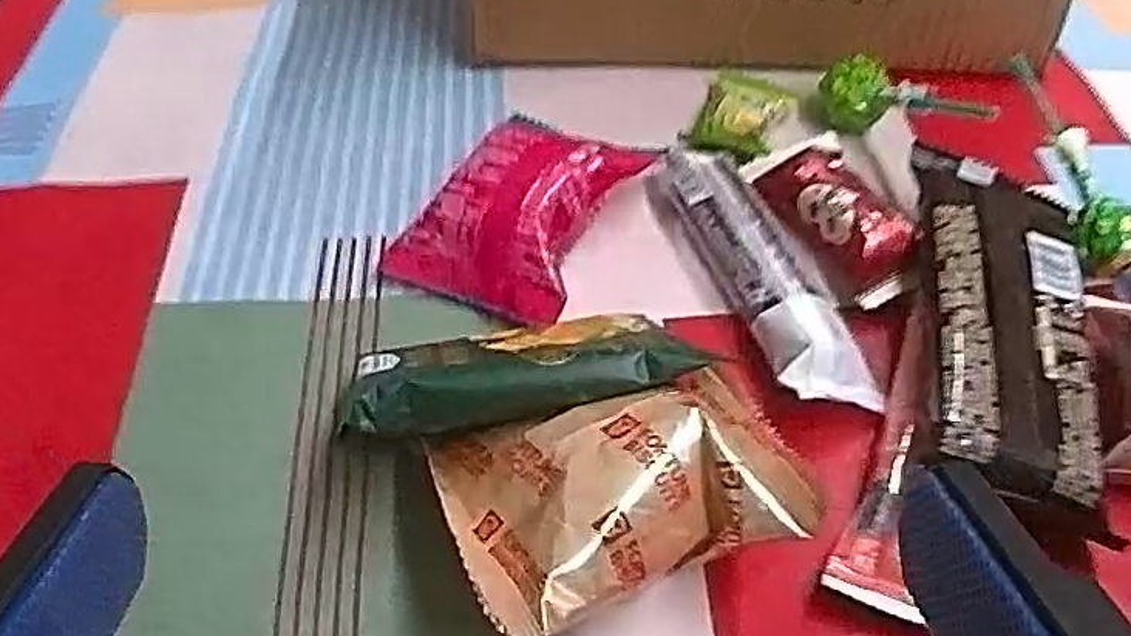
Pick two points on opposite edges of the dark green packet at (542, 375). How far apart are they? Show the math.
True size ~ 8.1 cm
Endpoints: (337, 406), (702, 351)
Apparent size = sqrt((702 - 337)**2 + (406 - 351)**2) = 369 px
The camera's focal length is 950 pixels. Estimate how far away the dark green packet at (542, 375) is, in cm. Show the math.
Depth = focal length * true size / apparent size = 950 * 8.1 / 369 = 20.9 cm
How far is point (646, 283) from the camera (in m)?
0.27
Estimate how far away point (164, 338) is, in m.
0.26
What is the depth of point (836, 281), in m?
0.27
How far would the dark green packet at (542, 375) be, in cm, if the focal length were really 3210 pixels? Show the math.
Depth = focal length * true size / apparent size = 3210 * 8.1 / 369 = 70.5 cm
